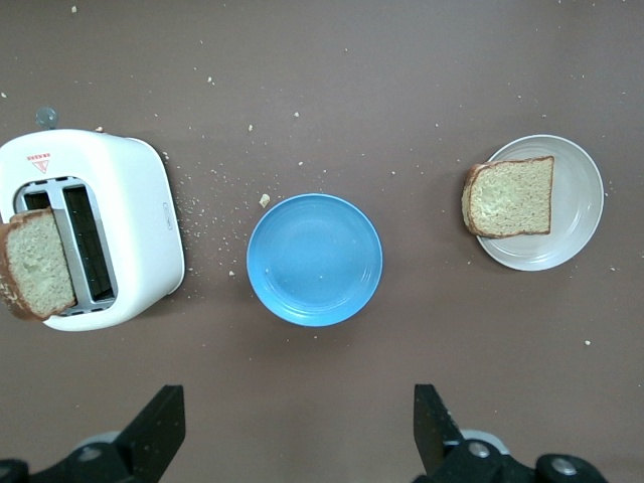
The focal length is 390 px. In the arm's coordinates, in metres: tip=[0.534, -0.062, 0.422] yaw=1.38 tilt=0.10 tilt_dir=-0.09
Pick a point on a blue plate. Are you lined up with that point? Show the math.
Blue plate: at (314, 257)
Going straight down, the gripper lands at: (315, 233)
Offset right in the image: about -0.002 m
Offset up in the image: about -0.035 m
Image right, in the arm's axes = (cos(yaw), sin(yaw)) = (cos(1.38), sin(1.38)) = (0.190, 0.982)
Image up, in the arm's axes = (-sin(yaw), cos(yaw)) = (-0.982, 0.190)
Move = offset right * image right + offset up * image up = -0.002 * (0.190, 0.982) + (-0.035) * (-0.982, 0.190) = (0.034, -0.009) m
New position = tip + move = (0.534, -0.062) + (0.034, -0.009) = (0.568, -0.071) m
Distance to move = sqrt(0.034^2 + (-0.009)^2) = 0.035 m
Lined up (within 0.02 m)? 0.035 >= 0.02, so no
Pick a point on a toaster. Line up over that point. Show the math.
Toaster: at (104, 185)
Going straight down, the gripper lands at: (315, 233)
Offset right in the image: about -0.221 m
Offset up in the image: about 0.081 m
Image right, in the arm's axes = (cos(yaw), sin(yaw)) = (cos(1.38), sin(1.38)) = (0.190, 0.982)
Image up, in the arm's axes = (-sin(yaw), cos(yaw)) = (-0.982, 0.190)
Move = offset right * image right + offset up * image up = -0.221 * (0.190, 0.982) + 0.081 * (-0.982, 0.190) = (-0.122, -0.202) m
New position = tip + move = (0.534, -0.062) + (-0.122, -0.202) = (0.412, -0.264) m
Distance to move = sqrt((-0.122)^2 + (-0.202)^2) = 0.236 m
Lined up already (within 0.02 m)? 0.236 >= 0.02, so no
